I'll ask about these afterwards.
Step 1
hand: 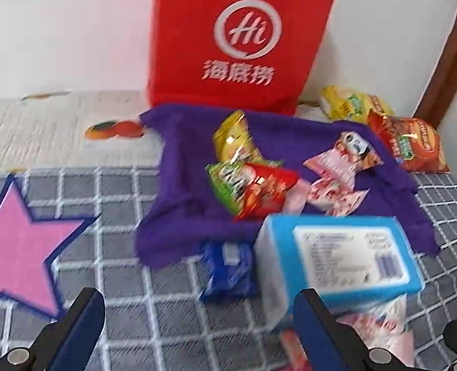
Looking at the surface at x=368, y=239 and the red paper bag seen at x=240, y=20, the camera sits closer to the surface at x=368, y=239.
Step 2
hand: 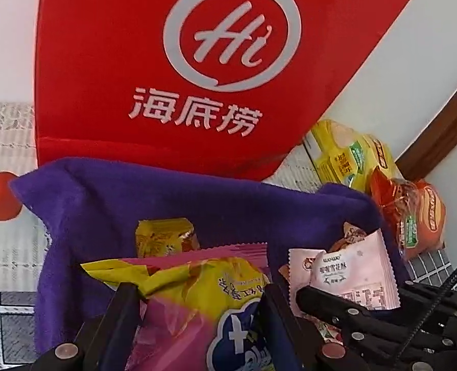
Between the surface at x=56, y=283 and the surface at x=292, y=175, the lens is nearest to the surface at x=56, y=283.
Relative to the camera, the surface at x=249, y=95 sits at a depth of 21.5 cm.
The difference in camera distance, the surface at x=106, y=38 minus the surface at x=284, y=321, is 6.6 cm.
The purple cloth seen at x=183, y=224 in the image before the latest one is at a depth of 27.1 cm.
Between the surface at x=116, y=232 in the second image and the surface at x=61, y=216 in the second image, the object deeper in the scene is the surface at x=116, y=232 in the second image.
